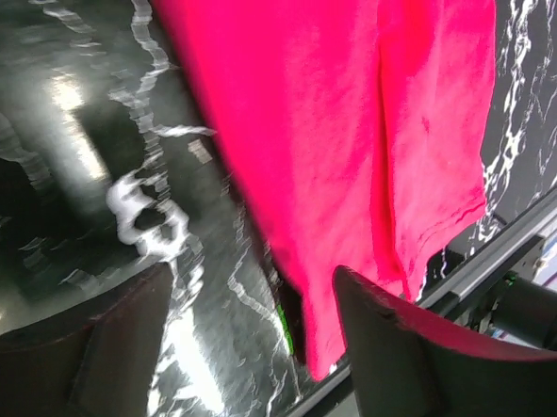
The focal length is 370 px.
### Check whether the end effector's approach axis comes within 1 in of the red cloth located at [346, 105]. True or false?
false

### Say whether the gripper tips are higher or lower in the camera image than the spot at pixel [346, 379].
higher

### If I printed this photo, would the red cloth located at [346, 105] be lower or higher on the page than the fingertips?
higher

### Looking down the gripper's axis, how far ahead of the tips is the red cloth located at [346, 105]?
85 mm

